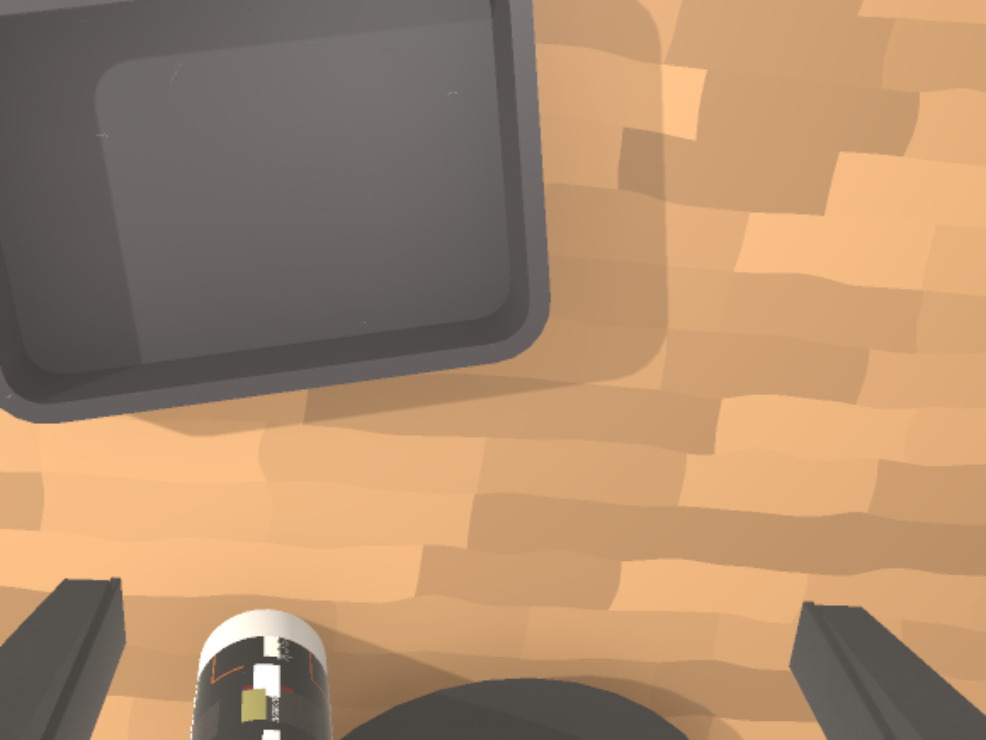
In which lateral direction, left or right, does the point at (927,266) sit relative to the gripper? right
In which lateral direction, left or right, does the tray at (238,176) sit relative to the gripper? left
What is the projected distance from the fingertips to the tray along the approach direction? 0.18 m
